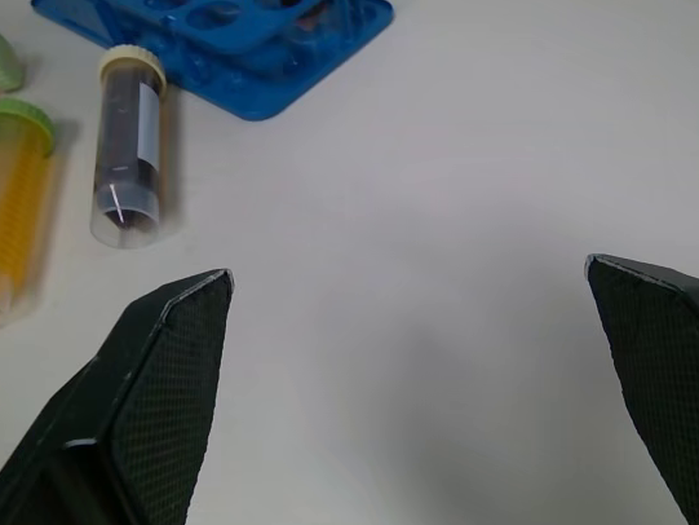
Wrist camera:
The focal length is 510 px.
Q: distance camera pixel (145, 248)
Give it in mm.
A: 233
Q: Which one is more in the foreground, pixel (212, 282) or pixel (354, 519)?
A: pixel (212, 282)
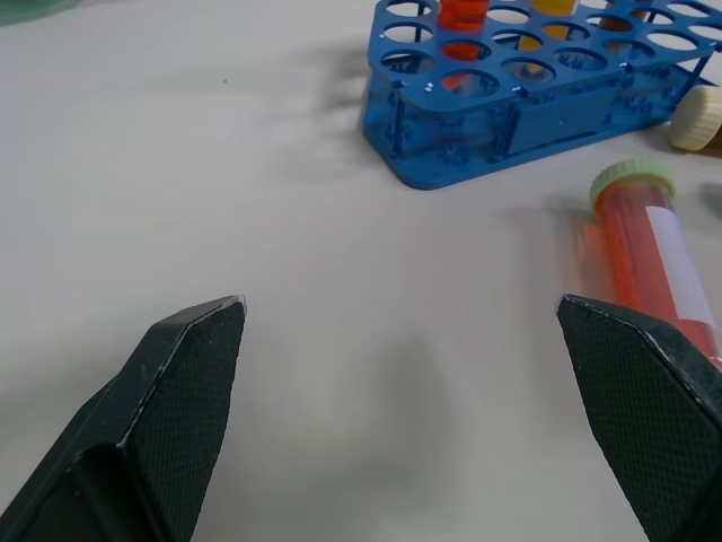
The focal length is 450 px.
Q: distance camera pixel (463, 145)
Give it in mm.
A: 246
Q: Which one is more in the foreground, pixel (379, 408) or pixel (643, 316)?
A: pixel (643, 316)
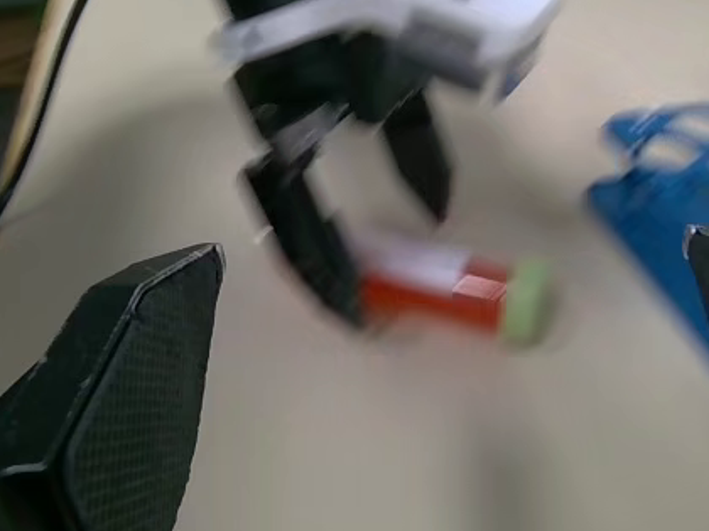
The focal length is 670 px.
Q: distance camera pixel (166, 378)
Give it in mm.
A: 79
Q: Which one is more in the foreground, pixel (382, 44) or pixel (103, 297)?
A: pixel (103, 297)
